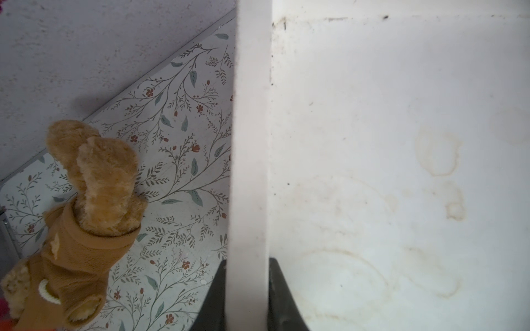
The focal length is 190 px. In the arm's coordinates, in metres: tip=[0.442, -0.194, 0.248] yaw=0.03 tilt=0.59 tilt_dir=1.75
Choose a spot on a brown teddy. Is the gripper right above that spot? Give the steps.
Brown teddy: pixel (85, 200)
Where the gripper would land: (253, 268)
Gap right in the picture ≈ -0.245 m
Gap up in the picture ≈ 0.021 m
Picture right, in the arm's axes = (cos(yaw), sin(yaw)) = (cos(0.03), sin(0.03)) = (1.000, 0.030)
Picture up, in the arm's axes = (-sin(yaw), cos(yaw)) = (-0.030, 1.000)
Move = gap right × picture right + gap up × picture up = -0.245 × (1.000, 0.030) + 0.021 × (-0.030, 1.000) = (-0.246, 0.014) m
New position = tip + move = (0.442, -0.194) + (-0.246, 0.014) = (0.196, -0.180) m
Distance to move = √((-0.246)² + 0.014²) = 0.246 m
Lined up (within 0.02 m)? 0.246 ≥ 0.02, so no
